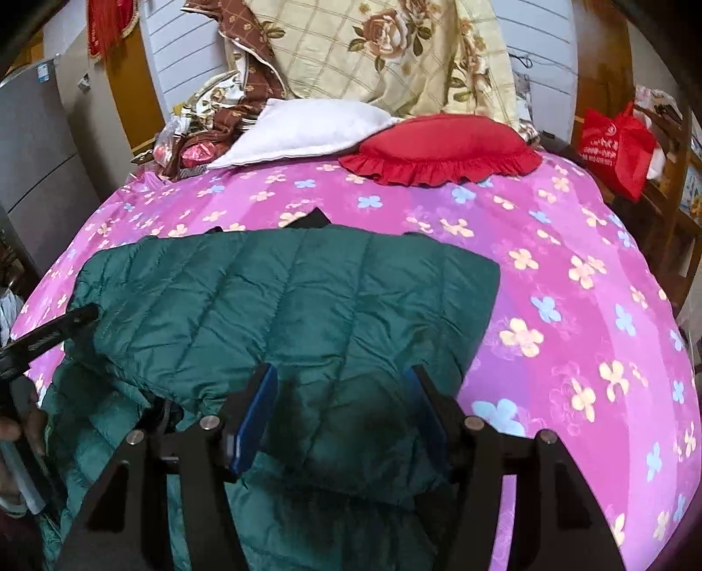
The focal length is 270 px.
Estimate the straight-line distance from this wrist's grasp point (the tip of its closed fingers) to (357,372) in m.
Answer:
0.011

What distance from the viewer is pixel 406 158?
1.257ft

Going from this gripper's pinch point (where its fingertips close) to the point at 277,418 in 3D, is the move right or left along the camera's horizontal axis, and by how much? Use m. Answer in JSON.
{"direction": "left", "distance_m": 0.032}

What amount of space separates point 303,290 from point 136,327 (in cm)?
12.6

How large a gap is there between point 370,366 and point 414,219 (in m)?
0.246

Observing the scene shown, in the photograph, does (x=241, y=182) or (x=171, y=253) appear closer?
(x=171, y=253)

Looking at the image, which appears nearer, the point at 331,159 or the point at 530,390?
the point at 530,390

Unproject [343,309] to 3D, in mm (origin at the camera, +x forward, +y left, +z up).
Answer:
(159, -3, -6)

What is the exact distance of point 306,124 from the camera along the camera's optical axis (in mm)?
500

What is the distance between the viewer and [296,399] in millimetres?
130

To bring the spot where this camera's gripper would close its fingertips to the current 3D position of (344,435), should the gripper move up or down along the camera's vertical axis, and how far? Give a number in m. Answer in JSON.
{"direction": "down", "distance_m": 0.029}

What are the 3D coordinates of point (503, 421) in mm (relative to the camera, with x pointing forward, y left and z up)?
(153, -118, -87)

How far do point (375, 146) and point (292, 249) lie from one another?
1.099 ft

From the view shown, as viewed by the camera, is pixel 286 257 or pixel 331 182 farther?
pixel 331 182

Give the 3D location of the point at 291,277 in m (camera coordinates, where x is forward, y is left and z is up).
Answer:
(0.179, 0.032, 0.015)

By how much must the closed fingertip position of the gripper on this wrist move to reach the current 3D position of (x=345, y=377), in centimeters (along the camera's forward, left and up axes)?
(0.6, -0.2, -0.3)

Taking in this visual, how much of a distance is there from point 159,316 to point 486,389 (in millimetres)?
243

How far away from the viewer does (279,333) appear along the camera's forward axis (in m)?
0.155

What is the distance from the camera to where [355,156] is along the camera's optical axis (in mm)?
458

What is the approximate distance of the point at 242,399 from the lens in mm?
88

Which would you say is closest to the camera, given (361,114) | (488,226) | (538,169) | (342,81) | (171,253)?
(171,253)

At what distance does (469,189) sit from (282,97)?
2.322 feet

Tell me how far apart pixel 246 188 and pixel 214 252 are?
1.080ft

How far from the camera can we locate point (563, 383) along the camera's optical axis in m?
0.157

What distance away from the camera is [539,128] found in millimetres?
637

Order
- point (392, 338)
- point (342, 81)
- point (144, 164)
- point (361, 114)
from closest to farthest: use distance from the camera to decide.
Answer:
point (392, 338) < point (361, 114) < point (342, 81) < point (144, 164)

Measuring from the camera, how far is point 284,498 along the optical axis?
0.395 ft
